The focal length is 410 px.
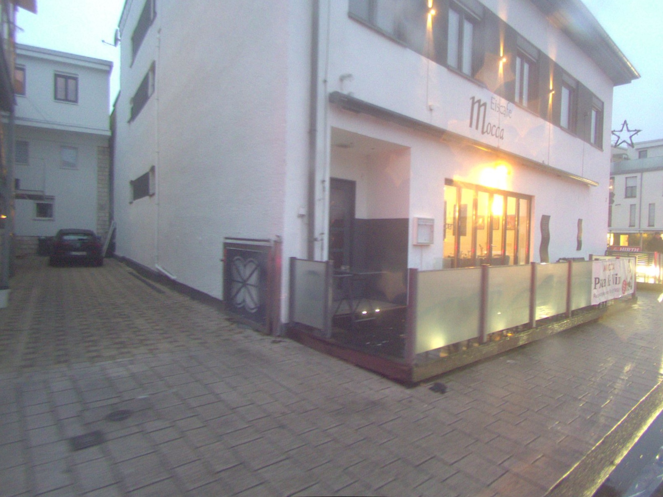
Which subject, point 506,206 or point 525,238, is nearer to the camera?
point 506,206

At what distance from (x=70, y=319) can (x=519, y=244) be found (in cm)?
1073

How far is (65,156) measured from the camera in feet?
71.5

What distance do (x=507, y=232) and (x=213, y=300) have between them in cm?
857

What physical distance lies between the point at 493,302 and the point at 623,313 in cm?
504

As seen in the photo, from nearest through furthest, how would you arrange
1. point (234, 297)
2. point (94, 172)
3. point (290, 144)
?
point (290, 144)
point (234, 297)
point (94, 172)

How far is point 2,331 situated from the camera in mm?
5802

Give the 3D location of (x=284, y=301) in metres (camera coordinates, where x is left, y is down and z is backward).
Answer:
(0.63, 0.70, -5.68)

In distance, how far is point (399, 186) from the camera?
24.7 feet

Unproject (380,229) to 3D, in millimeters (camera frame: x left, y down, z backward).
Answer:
(-946, -355, -7862)

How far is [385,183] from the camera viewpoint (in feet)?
25.6

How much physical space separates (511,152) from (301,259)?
6.20 meters

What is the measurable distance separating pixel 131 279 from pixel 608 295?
12.5 m

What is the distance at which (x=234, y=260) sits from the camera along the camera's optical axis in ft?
22.6

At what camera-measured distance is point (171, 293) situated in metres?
10.2

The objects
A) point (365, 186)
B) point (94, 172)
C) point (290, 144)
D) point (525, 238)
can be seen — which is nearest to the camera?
point (290, 144)

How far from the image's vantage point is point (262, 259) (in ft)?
19.4

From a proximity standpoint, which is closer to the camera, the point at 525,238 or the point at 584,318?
the point at 584,318

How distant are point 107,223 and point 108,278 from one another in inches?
450

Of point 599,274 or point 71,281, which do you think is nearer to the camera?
point 599,274

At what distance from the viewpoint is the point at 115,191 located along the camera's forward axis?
21.7 metres

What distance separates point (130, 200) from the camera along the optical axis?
17647 mm

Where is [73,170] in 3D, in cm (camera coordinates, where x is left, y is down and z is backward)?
(1334, -391, -2166)
